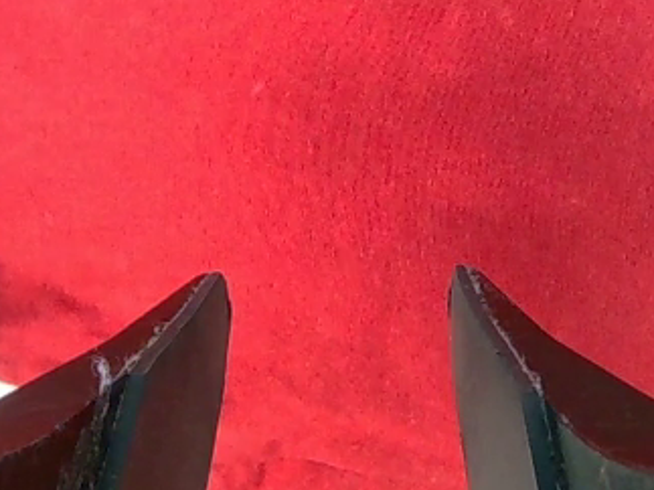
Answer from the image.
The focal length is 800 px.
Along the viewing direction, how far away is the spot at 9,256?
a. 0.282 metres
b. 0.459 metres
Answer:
a
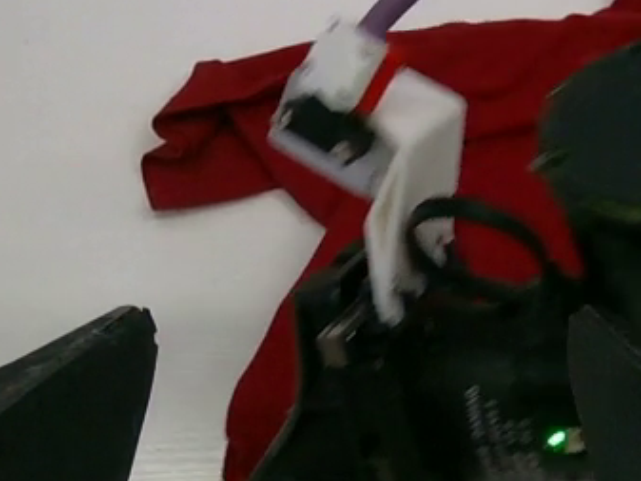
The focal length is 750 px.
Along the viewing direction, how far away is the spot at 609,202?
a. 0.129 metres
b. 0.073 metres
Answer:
a
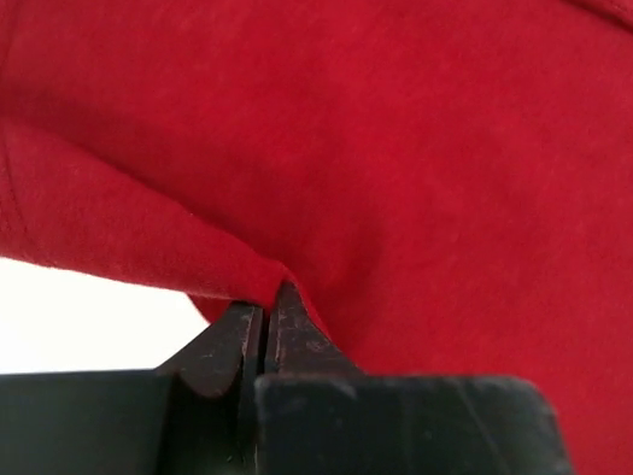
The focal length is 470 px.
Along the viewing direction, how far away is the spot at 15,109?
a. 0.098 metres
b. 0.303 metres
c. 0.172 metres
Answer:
c
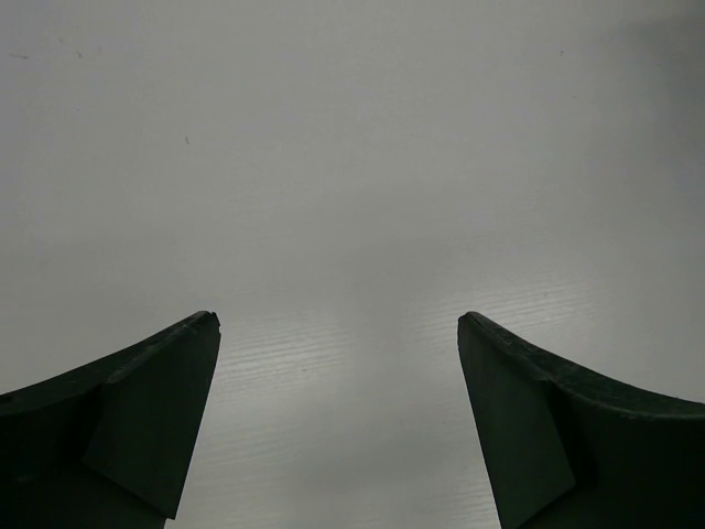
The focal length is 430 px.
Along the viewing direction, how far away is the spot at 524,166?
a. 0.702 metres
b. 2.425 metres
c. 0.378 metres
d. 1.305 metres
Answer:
c
